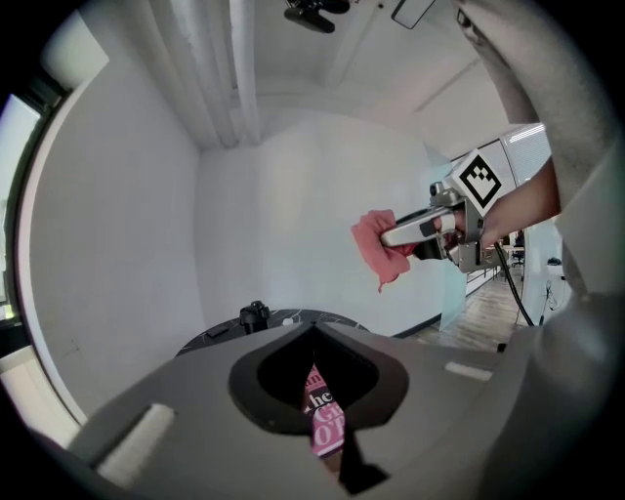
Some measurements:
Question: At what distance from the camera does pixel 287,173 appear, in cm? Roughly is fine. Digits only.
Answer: 107

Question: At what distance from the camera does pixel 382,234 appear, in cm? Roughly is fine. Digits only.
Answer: 20

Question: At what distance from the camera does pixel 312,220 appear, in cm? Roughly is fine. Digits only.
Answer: 110

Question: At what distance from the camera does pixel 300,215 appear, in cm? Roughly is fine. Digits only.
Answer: 109

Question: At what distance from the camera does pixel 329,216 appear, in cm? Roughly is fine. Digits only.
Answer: 113

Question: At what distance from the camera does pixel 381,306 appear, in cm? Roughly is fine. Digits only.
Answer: 125

